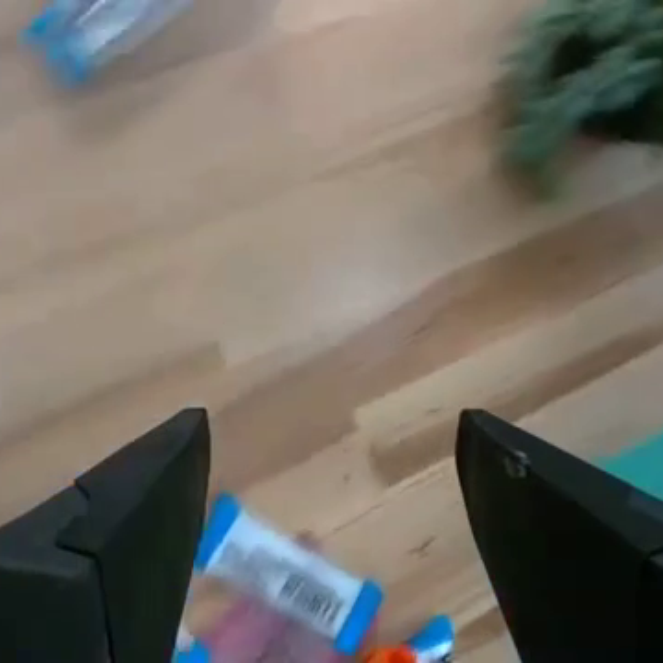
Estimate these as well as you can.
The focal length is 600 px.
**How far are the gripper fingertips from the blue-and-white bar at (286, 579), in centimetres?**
I estimate 18.9cm.

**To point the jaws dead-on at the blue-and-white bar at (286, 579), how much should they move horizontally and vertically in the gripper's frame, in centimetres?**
It's 1.0cm left and 14.3cm down.

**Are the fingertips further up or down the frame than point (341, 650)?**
The fingertips are further up in the frame.

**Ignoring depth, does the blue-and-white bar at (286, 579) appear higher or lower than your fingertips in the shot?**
The blue-and-white bar at (286, 579) is lower in the shot.

